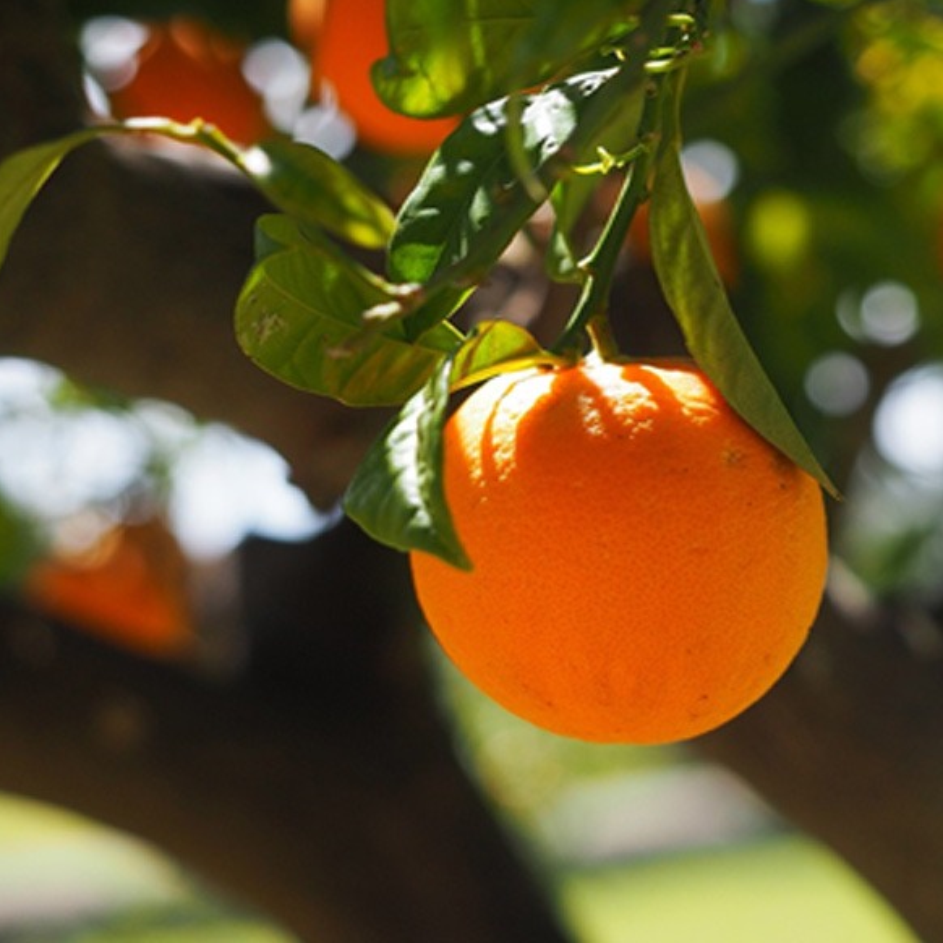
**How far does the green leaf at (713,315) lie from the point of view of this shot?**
around 45.8 centimetres

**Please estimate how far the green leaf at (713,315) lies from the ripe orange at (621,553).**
around 4.5 centimetres

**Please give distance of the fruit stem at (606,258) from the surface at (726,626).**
around 6.9 centimetres

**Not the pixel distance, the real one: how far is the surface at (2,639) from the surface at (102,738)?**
around 4.8 centimetres

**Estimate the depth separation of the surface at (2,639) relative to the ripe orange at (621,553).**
around 43.5 centimetres

